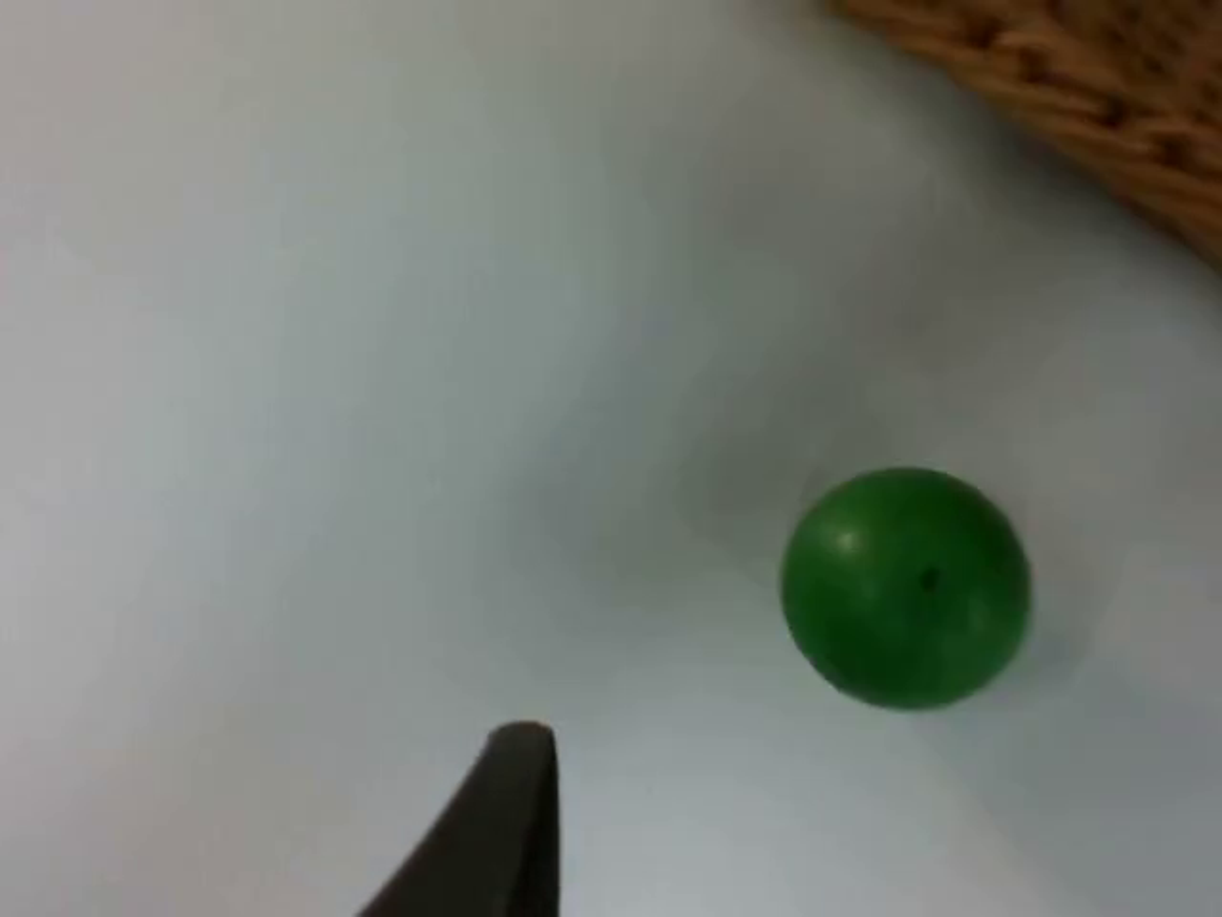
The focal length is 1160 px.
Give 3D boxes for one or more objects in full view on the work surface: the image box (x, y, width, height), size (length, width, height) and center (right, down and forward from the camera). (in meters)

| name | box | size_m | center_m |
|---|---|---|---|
| green ball | [781, 468, 250, 241] | [0.041, 0.040, 0.038] | [0.052, 0.024, 0.213] |

